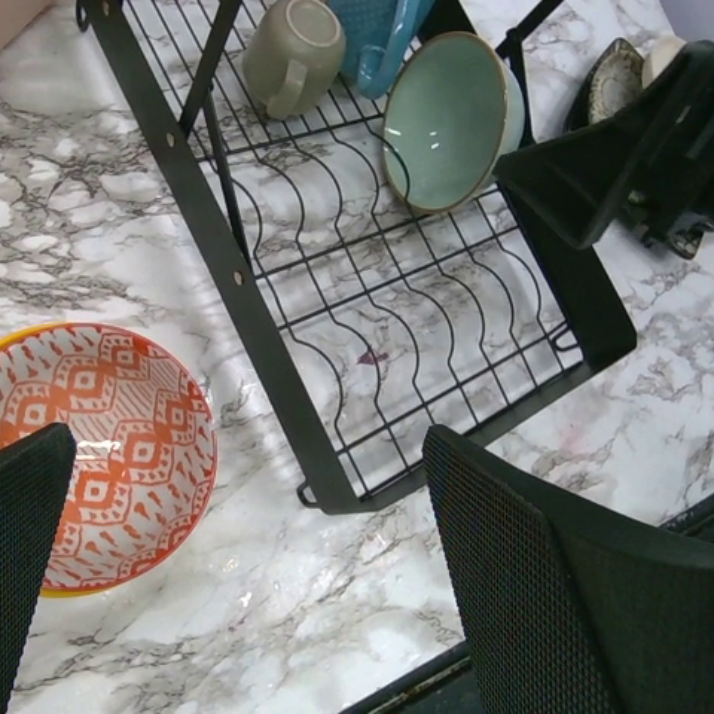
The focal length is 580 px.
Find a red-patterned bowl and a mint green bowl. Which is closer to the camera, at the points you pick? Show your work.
Red-patterned bowl: pixel (136, 409), depth ≈ 30.4 cm
Mint green bowl: pixel (455, 100), depth ≈ 40.5 cm
Depths: 30.4 < 40.5
Answer: red-patterned bowl
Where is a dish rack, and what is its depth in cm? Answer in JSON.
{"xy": [386, 320], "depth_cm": 44.4}
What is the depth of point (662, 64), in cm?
56.9
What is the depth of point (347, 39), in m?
0.421
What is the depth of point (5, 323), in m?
0.343
